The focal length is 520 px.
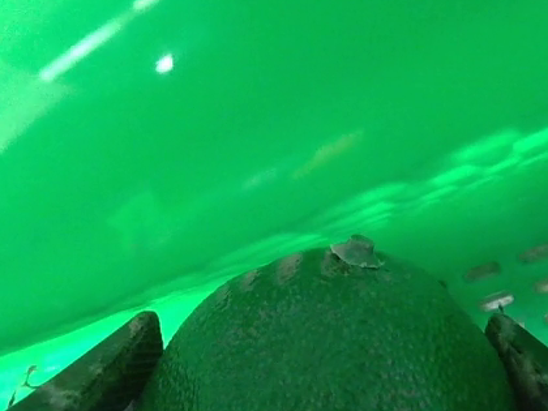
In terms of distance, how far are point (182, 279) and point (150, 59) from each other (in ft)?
0.220

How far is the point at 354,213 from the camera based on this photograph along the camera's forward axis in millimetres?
142

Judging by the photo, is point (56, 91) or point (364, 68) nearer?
point (364, 68)

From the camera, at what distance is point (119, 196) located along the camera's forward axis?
16.1cm

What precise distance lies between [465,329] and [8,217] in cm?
14.7

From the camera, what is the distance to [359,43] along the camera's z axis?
125mm

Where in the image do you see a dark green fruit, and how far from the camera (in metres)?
[329, 393], 0.069 metres

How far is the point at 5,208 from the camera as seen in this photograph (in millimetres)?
170

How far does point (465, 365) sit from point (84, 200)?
12.7 cm

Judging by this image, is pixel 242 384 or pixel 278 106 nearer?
pixel 242 384

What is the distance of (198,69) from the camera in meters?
0.139

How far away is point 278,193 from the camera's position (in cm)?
14.6

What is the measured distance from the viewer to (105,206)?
0.164 meters

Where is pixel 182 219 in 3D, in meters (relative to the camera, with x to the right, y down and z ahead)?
(-0.027, 0.004, 0.158)

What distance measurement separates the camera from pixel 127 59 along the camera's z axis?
0.142m

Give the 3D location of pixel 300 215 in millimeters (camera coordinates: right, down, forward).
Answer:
(8, 3, 146)

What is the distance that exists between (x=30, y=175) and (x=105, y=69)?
45 mm
